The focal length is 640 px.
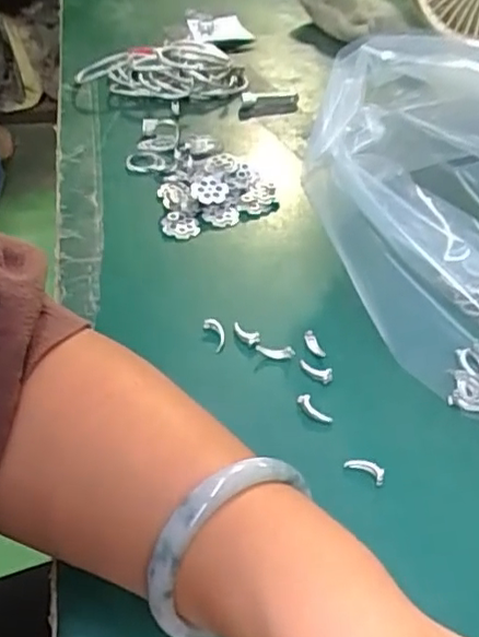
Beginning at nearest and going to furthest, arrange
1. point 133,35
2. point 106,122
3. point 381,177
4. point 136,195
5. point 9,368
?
point 9,368 → point 381,177 → point 136,195 → point 106,122 → point 133,35

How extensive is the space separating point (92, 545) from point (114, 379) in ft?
0.203

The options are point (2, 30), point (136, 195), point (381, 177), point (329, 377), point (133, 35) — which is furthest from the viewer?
point (2, 30)

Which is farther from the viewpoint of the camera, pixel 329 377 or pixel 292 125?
pixel 292 125

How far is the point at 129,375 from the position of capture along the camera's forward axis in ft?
0.823

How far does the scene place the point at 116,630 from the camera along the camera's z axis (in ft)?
0.836

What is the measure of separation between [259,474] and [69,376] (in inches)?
3.36

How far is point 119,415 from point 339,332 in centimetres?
18.4

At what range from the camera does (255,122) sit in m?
0.554

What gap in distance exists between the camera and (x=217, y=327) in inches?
14.64

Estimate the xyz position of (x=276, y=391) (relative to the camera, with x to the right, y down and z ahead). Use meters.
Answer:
(0.020, 0.040, 0.349)

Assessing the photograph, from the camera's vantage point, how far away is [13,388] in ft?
0.759

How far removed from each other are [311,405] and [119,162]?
25.5 centimetres

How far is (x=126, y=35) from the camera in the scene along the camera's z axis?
0.710 metres

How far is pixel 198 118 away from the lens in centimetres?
54.7

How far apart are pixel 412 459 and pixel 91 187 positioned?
0.296 metres

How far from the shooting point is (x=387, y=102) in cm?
41.4

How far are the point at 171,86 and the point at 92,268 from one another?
23.6 cm

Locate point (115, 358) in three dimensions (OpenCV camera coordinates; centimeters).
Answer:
(-5.0, 1.6, 25.9)

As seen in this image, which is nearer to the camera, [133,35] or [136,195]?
[136,195]

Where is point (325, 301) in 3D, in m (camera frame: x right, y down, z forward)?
(0.053, -0.011, 0.401)

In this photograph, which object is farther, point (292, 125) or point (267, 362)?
point (292, 125)

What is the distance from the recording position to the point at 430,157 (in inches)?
17.15
